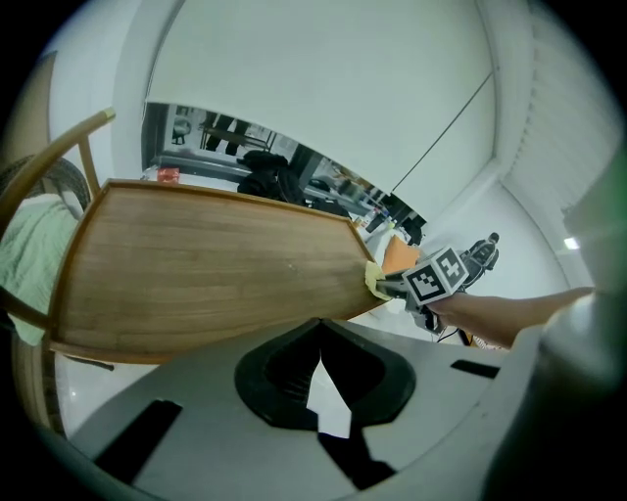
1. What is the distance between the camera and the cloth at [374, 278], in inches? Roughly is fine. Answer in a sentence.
That's 14 in.
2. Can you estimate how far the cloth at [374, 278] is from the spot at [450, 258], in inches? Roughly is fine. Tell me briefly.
About 7 in.
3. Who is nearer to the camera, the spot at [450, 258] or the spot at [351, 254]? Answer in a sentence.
That would be the spot at [450, 258].
